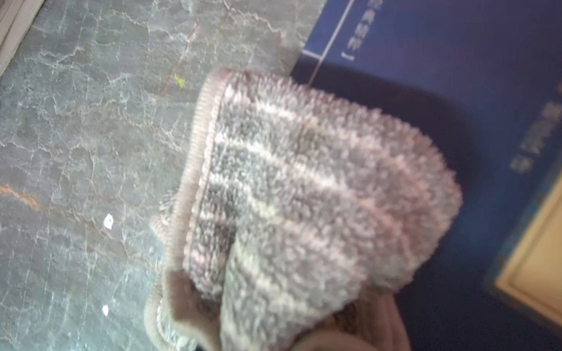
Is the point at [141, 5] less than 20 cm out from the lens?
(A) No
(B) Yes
B
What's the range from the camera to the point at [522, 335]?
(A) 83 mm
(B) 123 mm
A
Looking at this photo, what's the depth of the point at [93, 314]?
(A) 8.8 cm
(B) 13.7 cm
B
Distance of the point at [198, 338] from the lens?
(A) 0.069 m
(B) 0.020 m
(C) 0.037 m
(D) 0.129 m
A
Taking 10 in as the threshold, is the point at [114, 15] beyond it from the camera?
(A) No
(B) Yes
A
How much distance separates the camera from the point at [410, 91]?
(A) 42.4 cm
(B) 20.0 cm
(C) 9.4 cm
C
